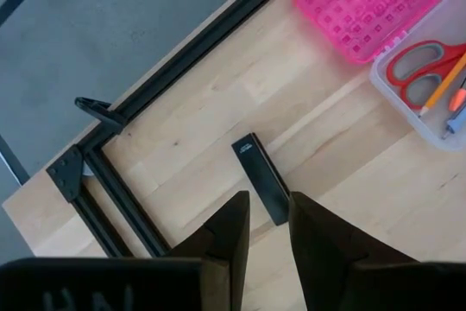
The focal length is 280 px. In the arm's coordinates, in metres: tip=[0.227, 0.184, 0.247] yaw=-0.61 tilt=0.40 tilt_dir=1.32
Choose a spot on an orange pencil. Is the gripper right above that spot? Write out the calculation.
Orange pencil: at (462, 63)
Spot straight below the gripper: (282, 178)
Error right in the picture: about 0.209 m
Error up in the picture: about 0.134 m
Picture right, in the arm's axes = (cos(yaw), sin(yaw)) = (cos(-0.61), sin(-0.61)) = (0.820, -0.573)
Picture up, in the arm's axes = (-sin(yaw), cos(yaw)) = (0.573, 0.820)
Move = error right * picture right + error up * picture up = 0.209 * (0.820, -0.573) + 0.134 * (0.573, 0.820) = (0.248, -0.010) m
Goal = tip + move = (0.227, 0.184) + (0.248, -0.010) = (0.475, 0.174) m
Distance to move = sqrt(0.248^2 + (-0.010)^2) = 0.248 m
Lined up (within 0.02 m)? 0.248 >= 0.02, so no
